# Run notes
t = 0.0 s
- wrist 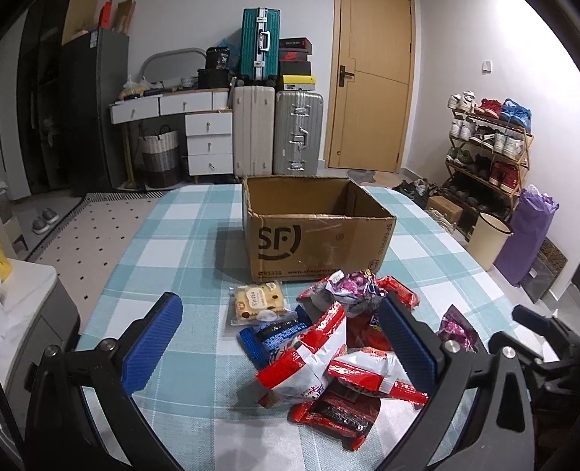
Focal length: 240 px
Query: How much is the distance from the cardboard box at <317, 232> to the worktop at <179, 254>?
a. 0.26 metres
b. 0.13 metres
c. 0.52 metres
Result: a
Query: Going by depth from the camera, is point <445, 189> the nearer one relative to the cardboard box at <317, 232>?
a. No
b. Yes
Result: a
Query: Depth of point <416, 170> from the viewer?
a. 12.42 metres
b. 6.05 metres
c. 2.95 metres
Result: c
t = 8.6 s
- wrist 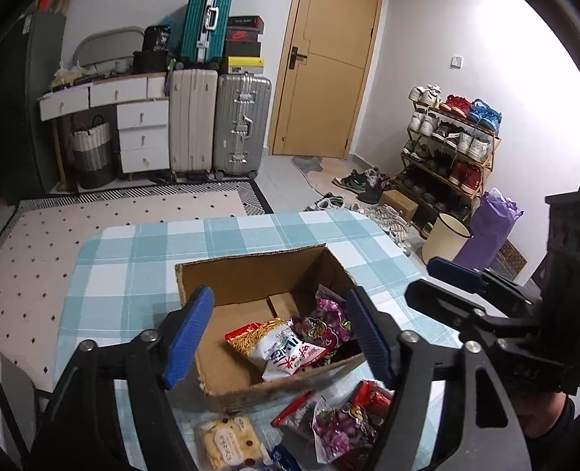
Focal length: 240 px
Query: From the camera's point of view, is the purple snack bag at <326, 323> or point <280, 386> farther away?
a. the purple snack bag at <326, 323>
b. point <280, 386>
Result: a
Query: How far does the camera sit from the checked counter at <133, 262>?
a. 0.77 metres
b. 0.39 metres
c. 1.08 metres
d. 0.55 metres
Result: b
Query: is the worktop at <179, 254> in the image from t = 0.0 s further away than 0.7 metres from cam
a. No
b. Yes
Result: a
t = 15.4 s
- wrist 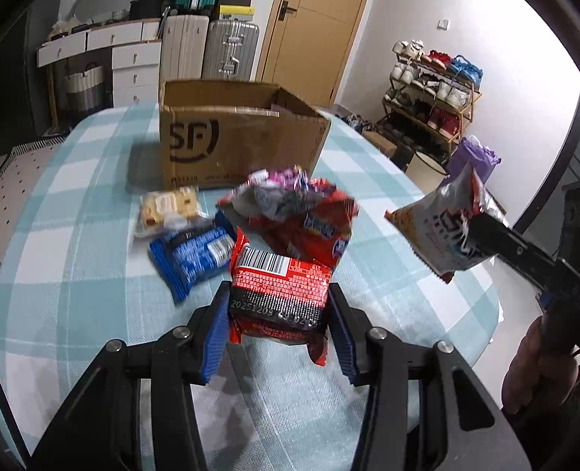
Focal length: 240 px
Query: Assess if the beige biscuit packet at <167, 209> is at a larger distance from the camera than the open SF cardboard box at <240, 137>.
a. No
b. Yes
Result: a
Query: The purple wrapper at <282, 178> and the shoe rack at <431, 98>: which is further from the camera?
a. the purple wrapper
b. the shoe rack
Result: b
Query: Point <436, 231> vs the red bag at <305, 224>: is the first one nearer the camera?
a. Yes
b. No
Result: a
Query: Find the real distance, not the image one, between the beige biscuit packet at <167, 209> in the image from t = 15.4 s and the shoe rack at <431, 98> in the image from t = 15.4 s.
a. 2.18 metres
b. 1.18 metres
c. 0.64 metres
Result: a
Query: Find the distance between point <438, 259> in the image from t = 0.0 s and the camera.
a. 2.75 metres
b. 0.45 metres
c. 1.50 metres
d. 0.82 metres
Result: b
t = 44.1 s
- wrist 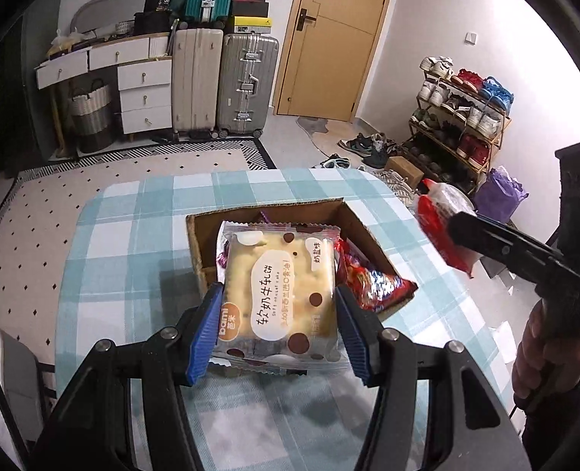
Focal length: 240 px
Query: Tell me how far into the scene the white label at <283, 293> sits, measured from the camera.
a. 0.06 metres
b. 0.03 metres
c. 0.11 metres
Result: c
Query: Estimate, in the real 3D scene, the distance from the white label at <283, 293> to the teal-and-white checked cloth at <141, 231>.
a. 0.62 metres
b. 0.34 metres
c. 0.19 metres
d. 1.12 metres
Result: b
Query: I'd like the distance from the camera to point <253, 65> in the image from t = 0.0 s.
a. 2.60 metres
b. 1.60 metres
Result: b
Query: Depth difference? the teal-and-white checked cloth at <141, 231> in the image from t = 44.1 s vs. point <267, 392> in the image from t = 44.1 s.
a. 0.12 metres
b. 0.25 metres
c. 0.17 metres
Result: a
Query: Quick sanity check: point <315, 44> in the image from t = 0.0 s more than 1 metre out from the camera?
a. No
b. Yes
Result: b
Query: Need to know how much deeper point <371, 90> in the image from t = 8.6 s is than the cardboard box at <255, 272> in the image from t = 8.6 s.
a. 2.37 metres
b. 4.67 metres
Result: a
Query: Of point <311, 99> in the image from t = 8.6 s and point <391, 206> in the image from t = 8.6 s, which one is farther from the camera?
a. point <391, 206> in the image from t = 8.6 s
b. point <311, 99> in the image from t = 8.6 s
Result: b
